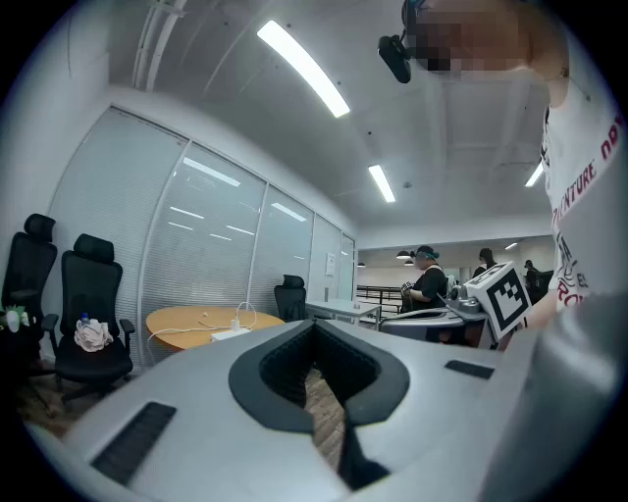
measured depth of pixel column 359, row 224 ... 4.39 meters
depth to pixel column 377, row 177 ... 2.22 meters
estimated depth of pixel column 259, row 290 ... 1.70 meters
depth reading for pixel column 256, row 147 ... 1.78 meters
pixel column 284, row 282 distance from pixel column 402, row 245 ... 3.26 meters
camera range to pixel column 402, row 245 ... 3.51 meters
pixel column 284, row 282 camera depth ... 1.74 meters
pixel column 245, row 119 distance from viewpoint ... 1.62 meters
